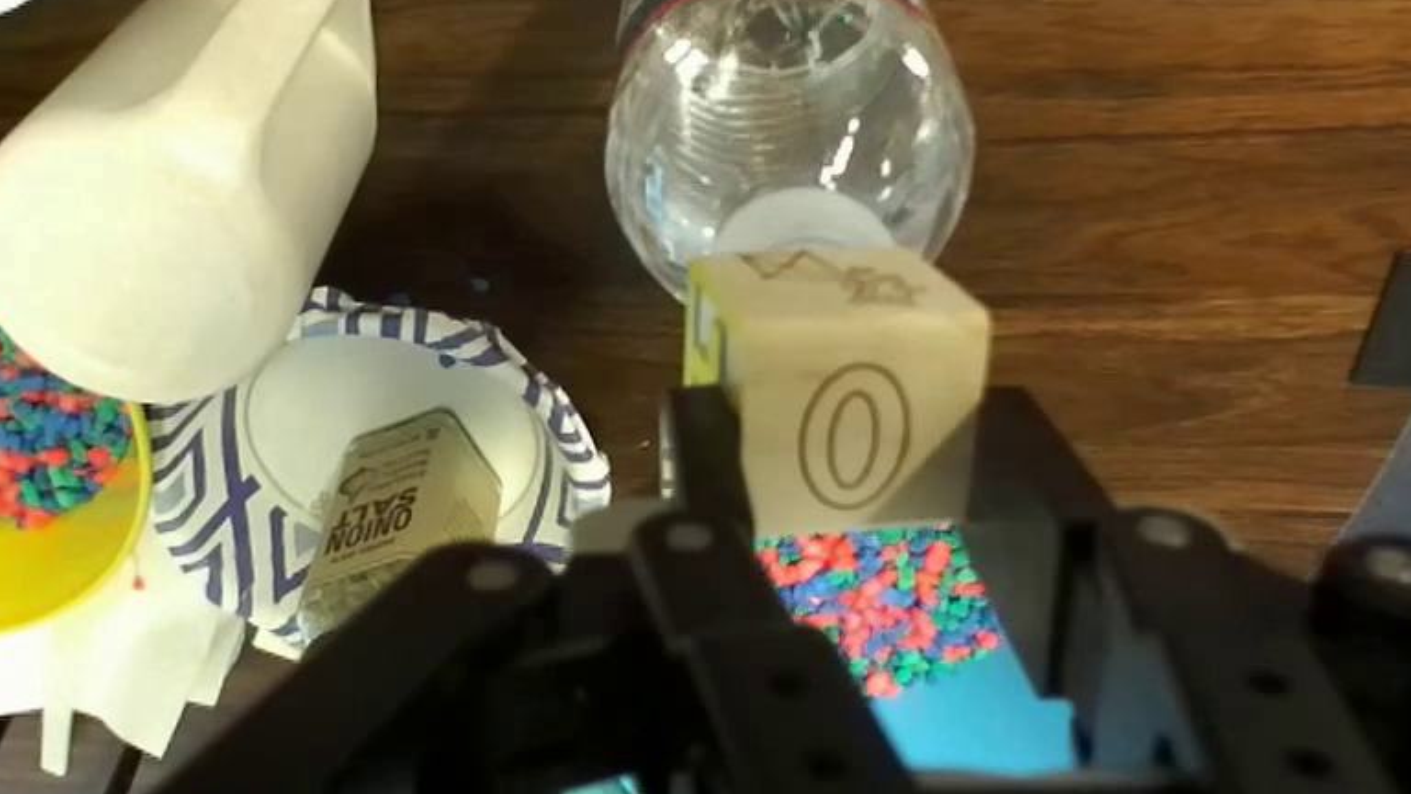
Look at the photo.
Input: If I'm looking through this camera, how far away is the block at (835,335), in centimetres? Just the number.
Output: 15.5
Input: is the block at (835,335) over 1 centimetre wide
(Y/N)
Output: Y.
